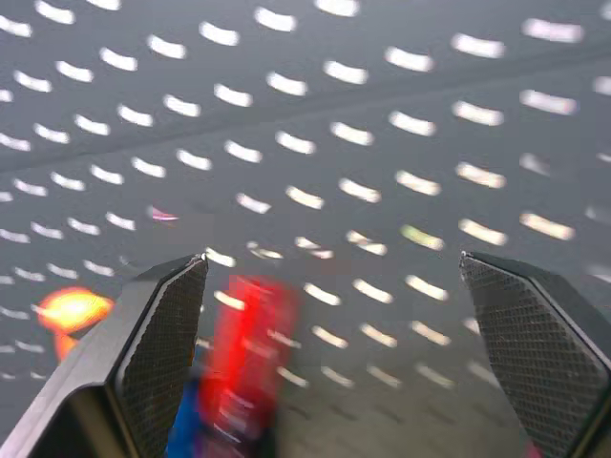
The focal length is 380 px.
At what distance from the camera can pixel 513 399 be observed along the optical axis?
0.080 metres

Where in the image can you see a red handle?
[246,354]

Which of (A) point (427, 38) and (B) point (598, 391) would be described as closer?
(B) point (598, 391)

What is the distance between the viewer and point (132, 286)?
76mm

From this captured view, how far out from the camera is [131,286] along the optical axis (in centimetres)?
7.6

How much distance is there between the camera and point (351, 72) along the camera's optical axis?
164mm

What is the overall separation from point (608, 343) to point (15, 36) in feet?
0.862

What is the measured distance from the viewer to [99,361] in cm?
6.0

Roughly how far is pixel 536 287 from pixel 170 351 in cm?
7.4

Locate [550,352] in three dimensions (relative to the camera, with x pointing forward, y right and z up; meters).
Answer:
(0.067, 0.045, -0.022)

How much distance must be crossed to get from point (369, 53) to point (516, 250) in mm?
107

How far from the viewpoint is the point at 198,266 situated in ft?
0.321

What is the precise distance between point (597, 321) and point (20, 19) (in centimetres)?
25.9

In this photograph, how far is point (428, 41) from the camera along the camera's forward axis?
0.155 metres

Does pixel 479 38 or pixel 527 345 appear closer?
pixel 527 345

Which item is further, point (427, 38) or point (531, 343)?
point (427, 38)

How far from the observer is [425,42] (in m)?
0.156

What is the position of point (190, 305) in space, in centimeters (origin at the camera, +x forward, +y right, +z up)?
(9.1, -2.8, -1.8)
